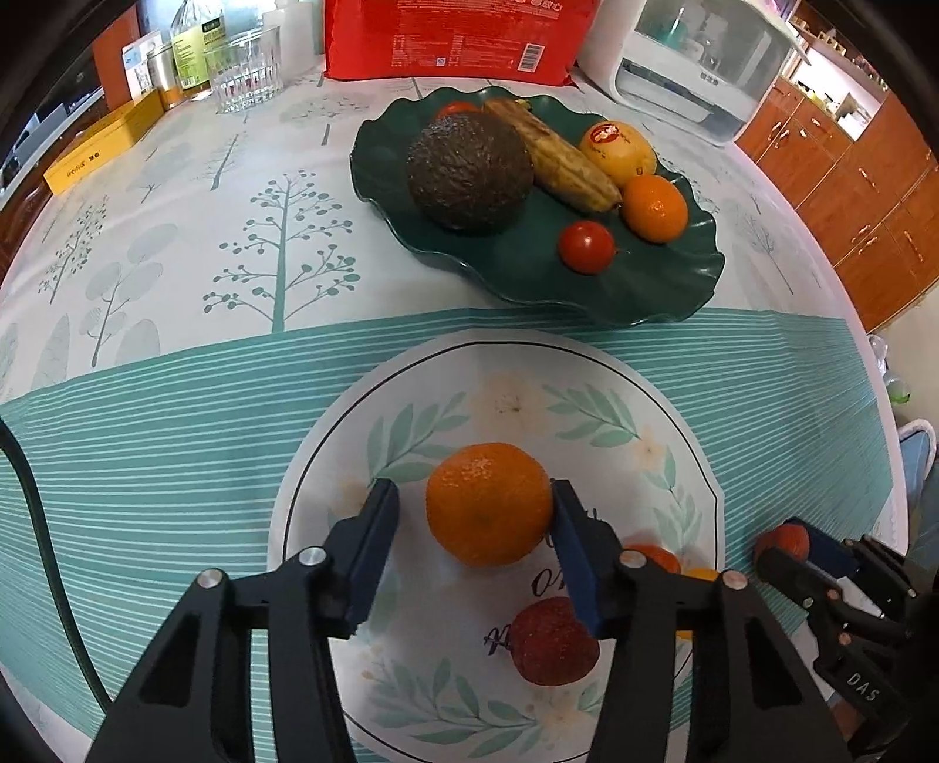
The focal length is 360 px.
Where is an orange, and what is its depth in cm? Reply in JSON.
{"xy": [490, 503], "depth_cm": 9.8}
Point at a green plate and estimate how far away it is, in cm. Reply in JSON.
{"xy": [528, 282], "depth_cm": 15.2}
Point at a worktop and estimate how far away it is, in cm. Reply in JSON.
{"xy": [175, 382], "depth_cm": 12.6}
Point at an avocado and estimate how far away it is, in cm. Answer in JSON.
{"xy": [469, 171], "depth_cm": 12.9}
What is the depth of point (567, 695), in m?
0.10
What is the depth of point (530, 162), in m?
0.14
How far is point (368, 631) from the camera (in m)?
0.11
